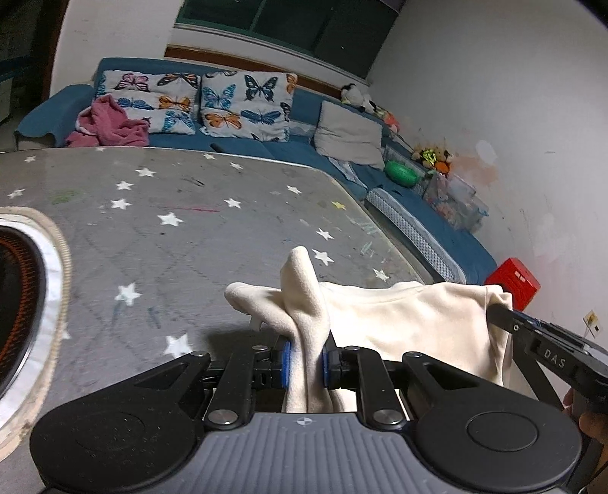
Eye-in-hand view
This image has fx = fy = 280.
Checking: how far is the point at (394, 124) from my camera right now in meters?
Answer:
2.2 meters
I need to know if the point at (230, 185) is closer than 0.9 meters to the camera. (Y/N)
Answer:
Y
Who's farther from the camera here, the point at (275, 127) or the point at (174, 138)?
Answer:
the point at (275, 127)
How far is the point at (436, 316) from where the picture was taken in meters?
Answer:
0.2 meters
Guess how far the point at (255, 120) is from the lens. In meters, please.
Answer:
1.6 meters
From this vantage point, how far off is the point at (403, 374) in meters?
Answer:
0.1 meters
